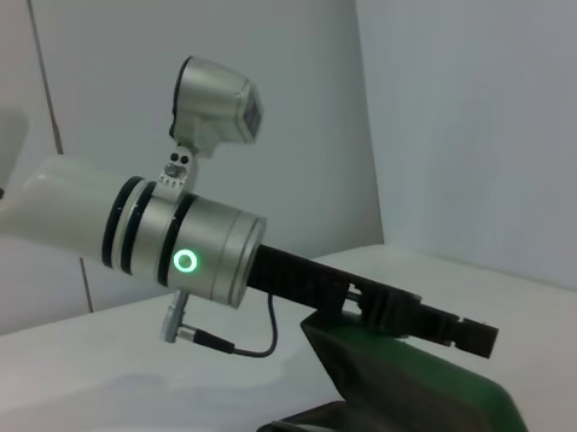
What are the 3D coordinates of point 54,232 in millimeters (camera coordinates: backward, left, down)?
(-394, 127, 9)

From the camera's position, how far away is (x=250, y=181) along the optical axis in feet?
2.853

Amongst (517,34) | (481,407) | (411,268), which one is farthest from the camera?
(411,268)

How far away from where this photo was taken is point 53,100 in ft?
2.441

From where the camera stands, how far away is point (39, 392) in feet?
1.918

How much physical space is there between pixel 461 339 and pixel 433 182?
0.411m

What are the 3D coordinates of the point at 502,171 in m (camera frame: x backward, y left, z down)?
(-0.686, -0.197, -0.040)

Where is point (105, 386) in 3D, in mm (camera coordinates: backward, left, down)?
(-581, 147, 137)

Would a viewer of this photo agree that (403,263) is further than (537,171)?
Yes

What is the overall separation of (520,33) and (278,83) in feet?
1.011

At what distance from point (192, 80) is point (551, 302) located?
390 millimetres

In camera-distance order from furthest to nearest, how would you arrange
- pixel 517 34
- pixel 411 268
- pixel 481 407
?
pixel 411 268, pixel 517 34, pixel 481 407

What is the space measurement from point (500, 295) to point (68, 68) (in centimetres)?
47.6

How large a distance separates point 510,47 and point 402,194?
252mm

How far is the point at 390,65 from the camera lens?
81.1 centimetres

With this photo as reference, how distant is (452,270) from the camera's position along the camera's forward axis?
0.770 m

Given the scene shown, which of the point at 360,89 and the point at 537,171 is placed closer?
the point at 537,171

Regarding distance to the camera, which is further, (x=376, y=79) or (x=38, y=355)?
(x=376, y=79)

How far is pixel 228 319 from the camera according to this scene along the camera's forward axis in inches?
28.15

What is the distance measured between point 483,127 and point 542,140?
0.075m

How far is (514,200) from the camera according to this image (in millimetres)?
681

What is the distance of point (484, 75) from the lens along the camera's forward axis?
0.678 m

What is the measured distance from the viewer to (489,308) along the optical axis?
25.31 inches
